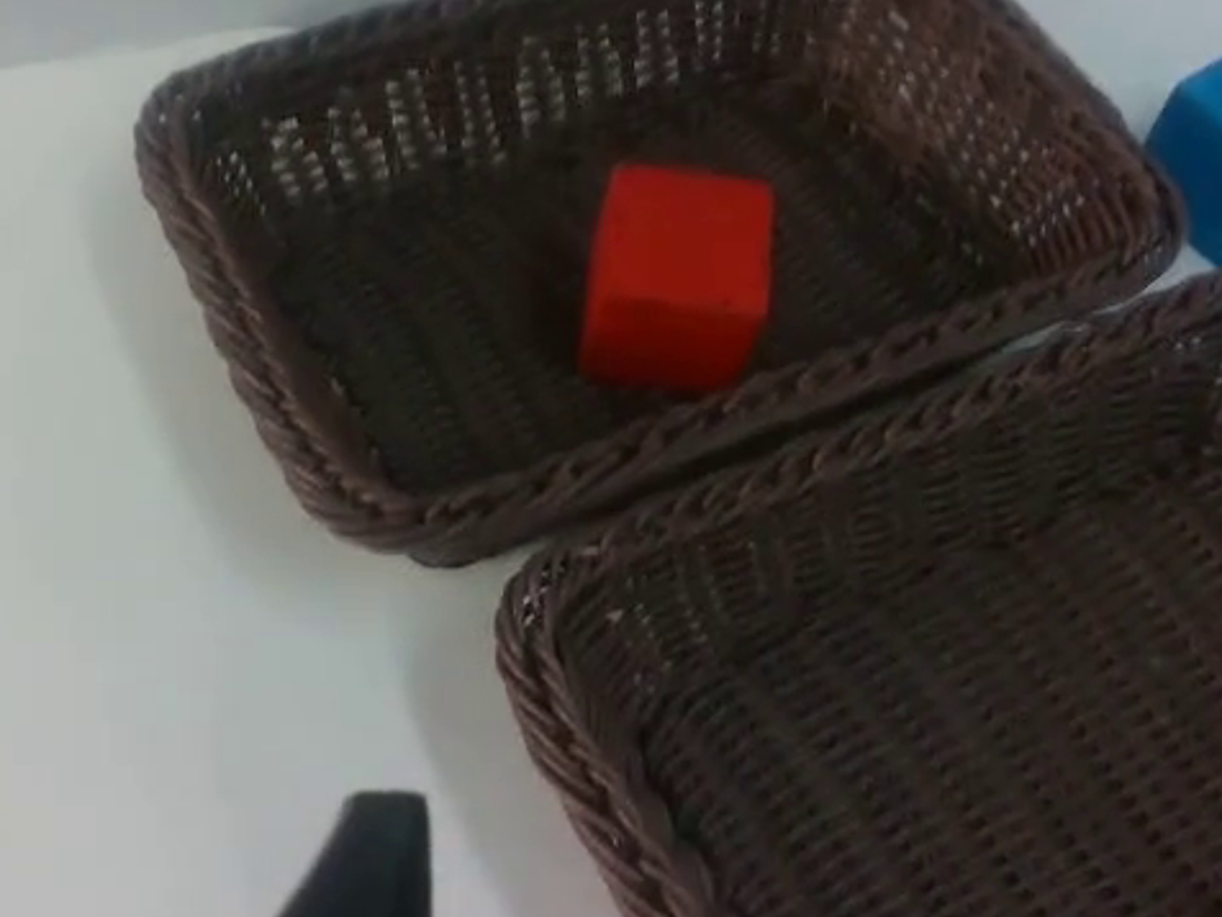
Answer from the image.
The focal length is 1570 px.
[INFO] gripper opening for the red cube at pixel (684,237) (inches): 2.1
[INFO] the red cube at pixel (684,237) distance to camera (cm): 47.2
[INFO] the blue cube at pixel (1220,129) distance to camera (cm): 53.7
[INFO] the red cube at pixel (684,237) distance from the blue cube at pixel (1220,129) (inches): 8.1
